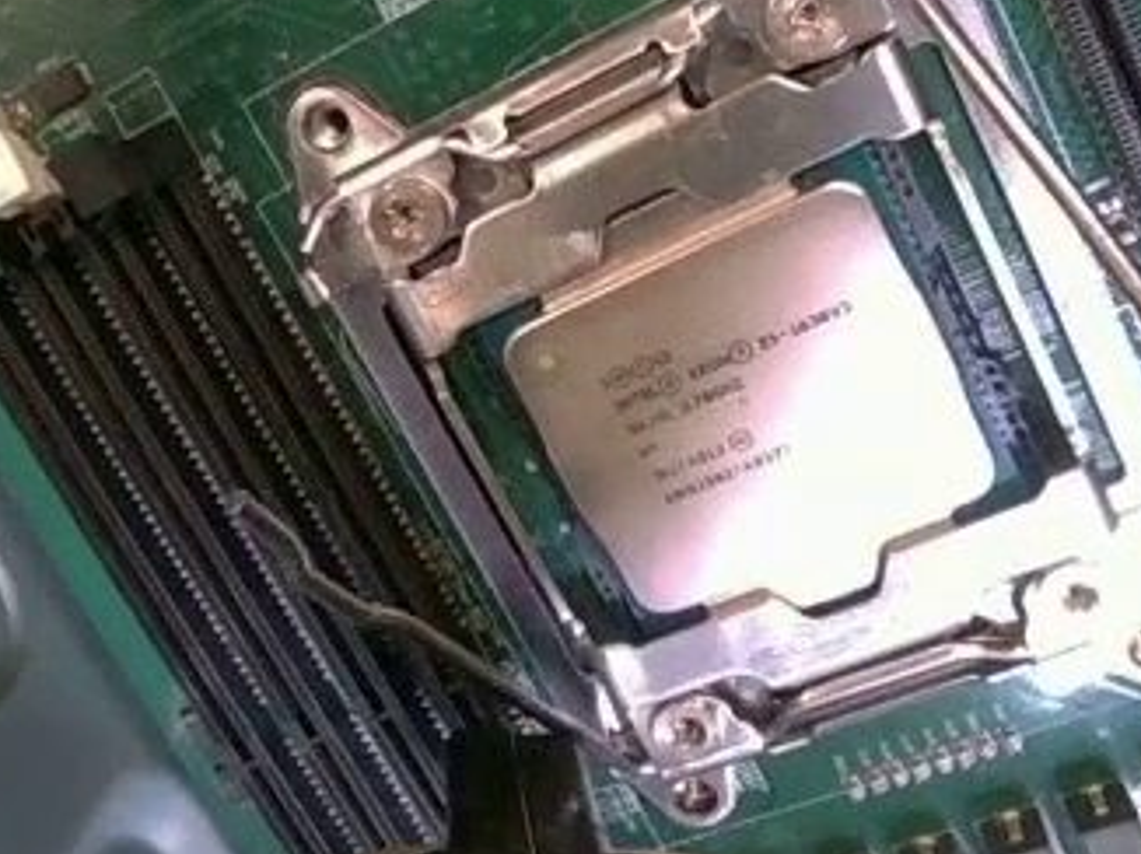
### After the wrist spins the camera 180 degrees about its viewing axis, where does the cpu appear, right or left?
left

### If the metal retention bracket drifted to the left in the image, would it gain clearance from the cpu?
yes

